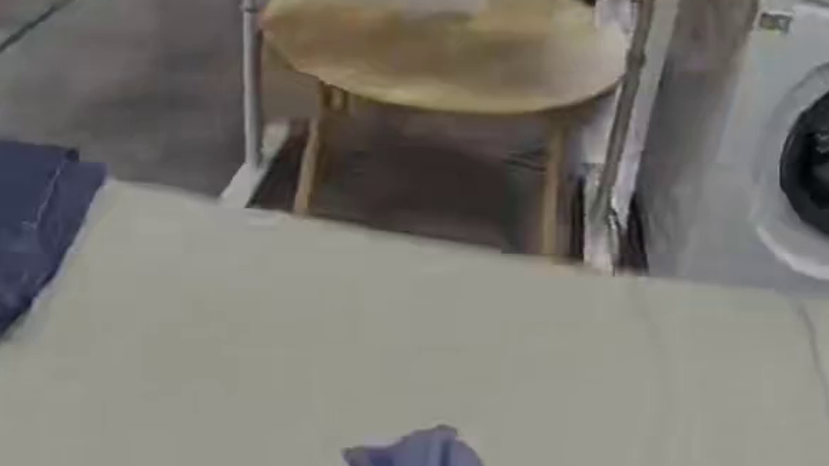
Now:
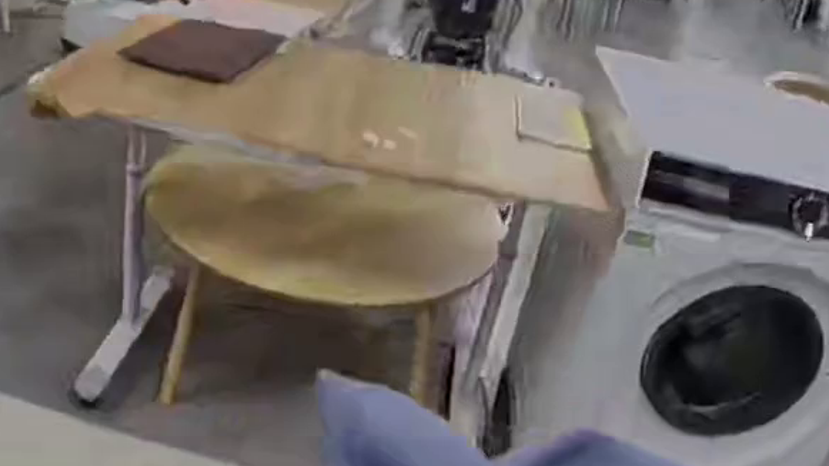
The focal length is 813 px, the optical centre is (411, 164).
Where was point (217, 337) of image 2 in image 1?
[342, 180]
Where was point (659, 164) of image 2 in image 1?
out of view
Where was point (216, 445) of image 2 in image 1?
hidden
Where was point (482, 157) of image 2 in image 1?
out of view
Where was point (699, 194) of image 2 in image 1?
out of view
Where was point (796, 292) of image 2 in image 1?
out of view
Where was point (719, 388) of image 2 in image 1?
out of view
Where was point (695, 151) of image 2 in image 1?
out of view
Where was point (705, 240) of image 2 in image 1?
out of view
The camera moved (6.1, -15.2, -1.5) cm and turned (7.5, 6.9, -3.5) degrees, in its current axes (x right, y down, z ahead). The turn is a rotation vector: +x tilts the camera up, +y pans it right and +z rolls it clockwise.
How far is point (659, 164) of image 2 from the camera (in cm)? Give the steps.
Same point in image 1: out of view, so can't triangulate
Depth by eye ≈ 122.3 cm
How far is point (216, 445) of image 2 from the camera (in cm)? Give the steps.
Same point in image 1: hidden, so can't triangulate
Depth by eye ≈ 158.0 cm
